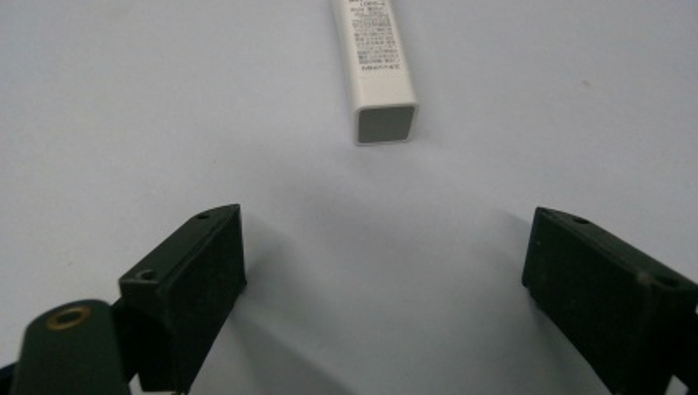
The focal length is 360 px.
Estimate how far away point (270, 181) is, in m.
0.12
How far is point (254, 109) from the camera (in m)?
0.13
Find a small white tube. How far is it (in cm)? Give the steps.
Pixel: (384, 99)
Endpoints: (348, 74), (406, 64)
Apparent size = √((406 - 348)² + (74 - 64)²) = 59 px
True size ≈ 1.9 cm
Depth = focal length × true size / apparent size = 360 × 1.9 / 59 = 11.6 cm
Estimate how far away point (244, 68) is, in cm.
14.1
